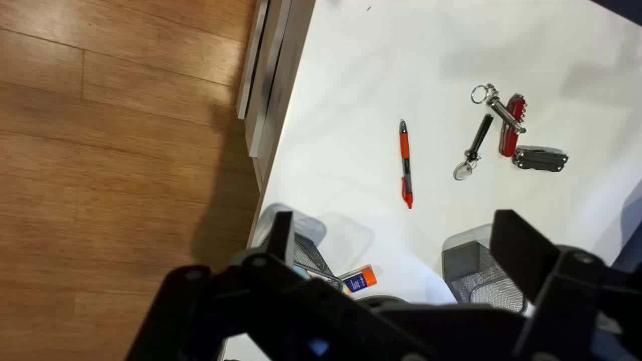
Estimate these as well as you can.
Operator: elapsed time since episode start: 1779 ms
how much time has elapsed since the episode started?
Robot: 1779 ms have elapsed since the episode started.
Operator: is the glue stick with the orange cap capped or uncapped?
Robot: capped
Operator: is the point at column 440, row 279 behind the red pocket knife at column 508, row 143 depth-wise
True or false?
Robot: True.
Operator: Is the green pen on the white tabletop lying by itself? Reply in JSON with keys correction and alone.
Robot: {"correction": "the pen is red, not green", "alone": true}
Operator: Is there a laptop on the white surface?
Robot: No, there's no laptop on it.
